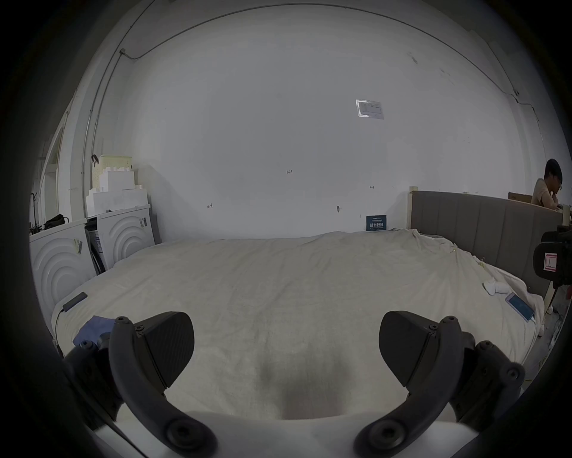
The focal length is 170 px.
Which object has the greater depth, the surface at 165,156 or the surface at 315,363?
surface at 165,156

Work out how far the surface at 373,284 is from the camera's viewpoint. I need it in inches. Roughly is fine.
19

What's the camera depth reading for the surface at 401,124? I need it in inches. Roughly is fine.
39

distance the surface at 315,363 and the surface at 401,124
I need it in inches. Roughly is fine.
63

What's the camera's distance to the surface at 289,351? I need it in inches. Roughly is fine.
11

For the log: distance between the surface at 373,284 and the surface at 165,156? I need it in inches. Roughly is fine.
68

